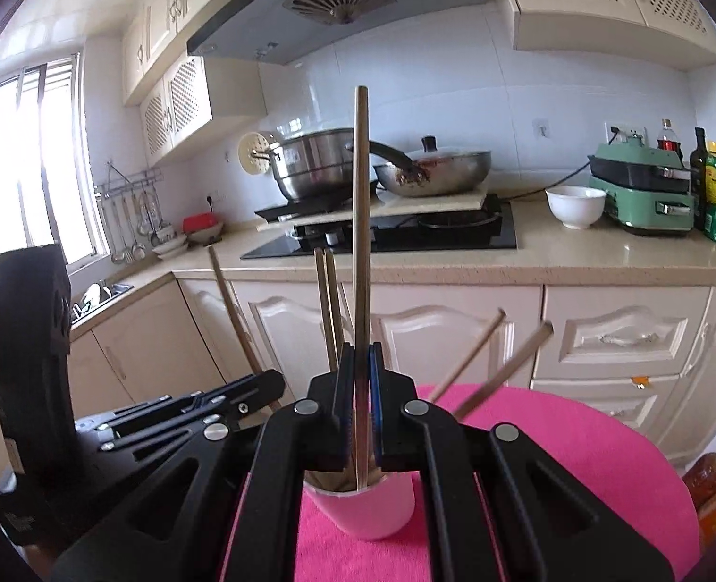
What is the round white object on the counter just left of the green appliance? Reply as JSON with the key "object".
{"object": "bowl"}
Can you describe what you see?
My black gripper is in front of a pink cup of wooden sticks on a pink-covered surface, in a kitchen with pale cabinets and metal pans on a black hob.
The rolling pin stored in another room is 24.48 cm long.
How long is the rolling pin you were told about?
24.48 cm
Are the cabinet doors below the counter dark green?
No, the cabinet doors below the counter are a pale cream colour.
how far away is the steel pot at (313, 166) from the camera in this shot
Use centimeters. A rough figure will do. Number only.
76
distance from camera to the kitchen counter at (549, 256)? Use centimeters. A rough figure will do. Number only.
42
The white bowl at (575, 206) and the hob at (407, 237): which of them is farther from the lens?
hob
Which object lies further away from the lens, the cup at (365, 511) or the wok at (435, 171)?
wok
